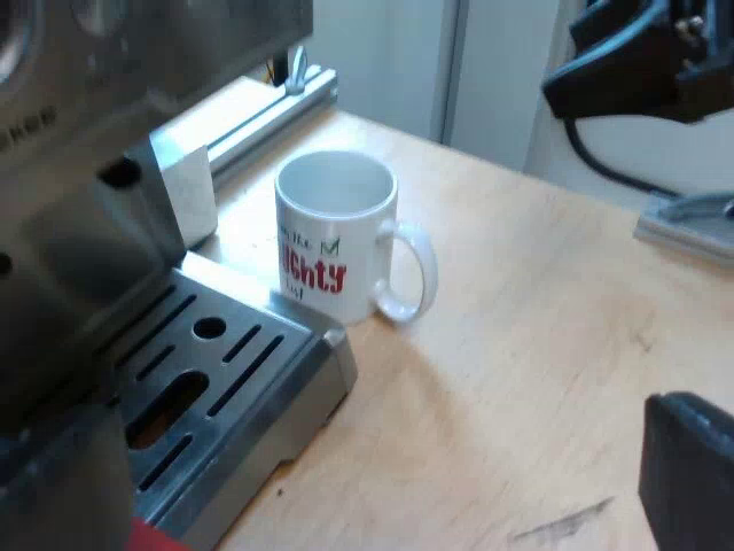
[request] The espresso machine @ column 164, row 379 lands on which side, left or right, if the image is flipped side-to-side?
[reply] right
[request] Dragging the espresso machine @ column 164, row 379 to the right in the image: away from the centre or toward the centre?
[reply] toward the centre
